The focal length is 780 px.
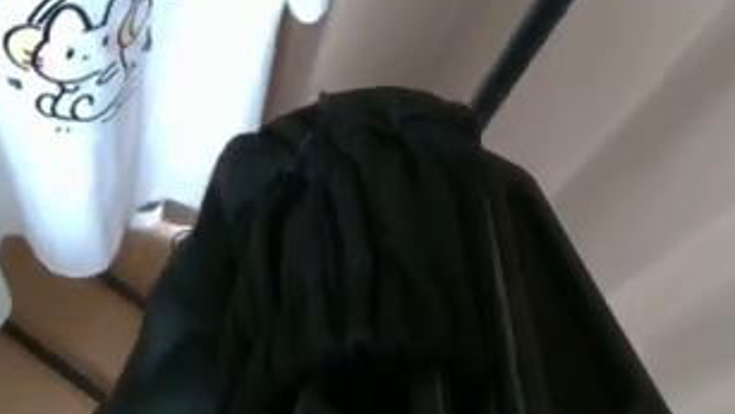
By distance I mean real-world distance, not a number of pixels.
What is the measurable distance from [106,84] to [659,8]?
50.4 centimetres

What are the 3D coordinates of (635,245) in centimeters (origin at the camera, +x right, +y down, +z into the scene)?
(29.4, 4.3, 84.2)

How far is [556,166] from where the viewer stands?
0.844 meters

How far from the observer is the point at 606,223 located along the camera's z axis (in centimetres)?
84.8

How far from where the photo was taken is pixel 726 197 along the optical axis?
0.731 meters

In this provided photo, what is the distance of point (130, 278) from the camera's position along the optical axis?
1.339 metres

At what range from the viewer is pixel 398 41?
83.6 cm

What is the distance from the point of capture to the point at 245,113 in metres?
0.914

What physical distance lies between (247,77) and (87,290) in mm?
628

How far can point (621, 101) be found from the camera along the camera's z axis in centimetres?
74.0

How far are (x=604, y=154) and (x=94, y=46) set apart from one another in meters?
0.503

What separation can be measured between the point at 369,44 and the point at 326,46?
1.91 inches

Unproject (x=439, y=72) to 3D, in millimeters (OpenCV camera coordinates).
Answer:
(80, -147, 859)

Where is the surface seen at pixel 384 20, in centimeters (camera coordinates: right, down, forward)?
(1.9, -19.4, 81.2)

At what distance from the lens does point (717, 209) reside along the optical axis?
0.745 m

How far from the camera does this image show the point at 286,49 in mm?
873
